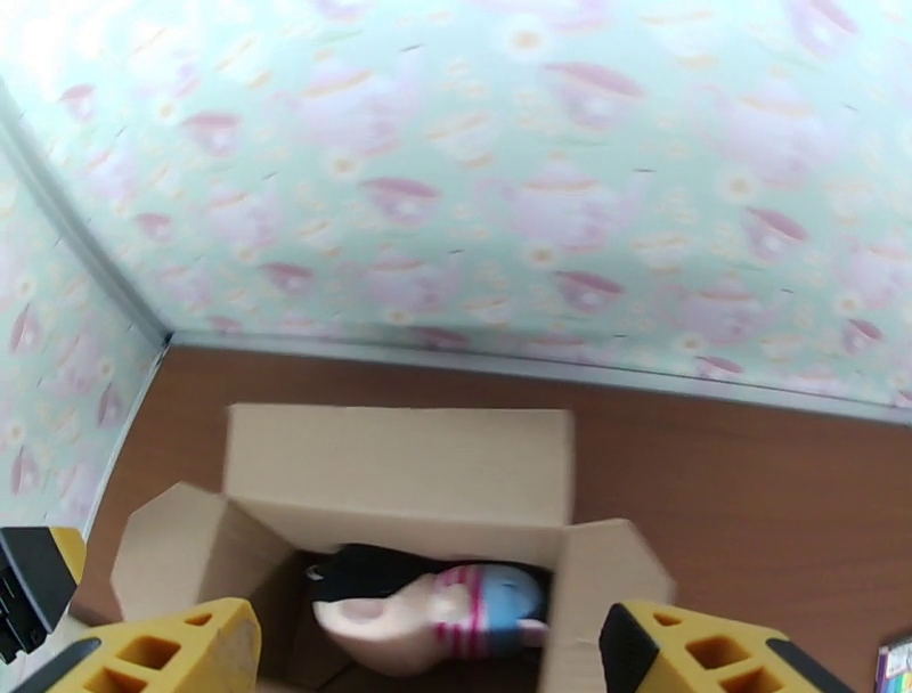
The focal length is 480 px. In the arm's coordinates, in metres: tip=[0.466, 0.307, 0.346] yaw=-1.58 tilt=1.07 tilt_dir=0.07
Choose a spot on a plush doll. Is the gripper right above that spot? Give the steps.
Plush doll: at (404, 612)
Spot straight below the gripper: (496, 649)
Error right in the picture ≈ -0.061 m
Error up in the picture ≈ 0.027 m
Picture right, in the arm's axes = (cos(yaw), sin(yaw)) = (cos(-1.58), sin(-1.58)) = (-0.009, -1.000)
Picture up, in the arm's axes = (-sin(yaw), cos(yaw)) = (1.000, -0.009)
Move = error right × picture right + error up × picture up = -0.061 × (-0.009, -1.000) + 0.027 × (1.000, -0.009) = (0.028, 0.061) m
Target = tip + move = (0.466, 0.307) + (0.028, 0.061) = (0.494, 0.368) m
Distance to move = √(0.028² + 0.061²) = 0.067 m
Lined up (within 0.02 m)? 0.067 ≥ 0.02, so no
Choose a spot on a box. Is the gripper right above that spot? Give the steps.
Box: at (432, 482)
Spot straight below the gripper: (496, 649)
Error right in the picture ≈ -0.031 m
Error up in the picture ≈ 0.098 m
Picture right, in the arm's axes = (cos(yaw), sin(yaw)) = (cos(-1.58), sin(-1.58)) = (-0.009, -1.000)
Picture up, in the arm's axes = (-sin(yaw), cos(yaw)) = (1.000, -0.009)
Move = error right × picture right + error up × picture up = -0.031 × (-0.009, -1.000) + 0.098 × (1.000, -0.009) = (0.098, 0.030) m
Target = tip + move = (0.466, 0.307) + (0.098, 0.030) = (0.564, 0.337) m
Distance to move = √(0.098² + 0.030²) = 0.102 m
Lined up (within 0.02 m)? 0.102 ≥ 0.02, so no
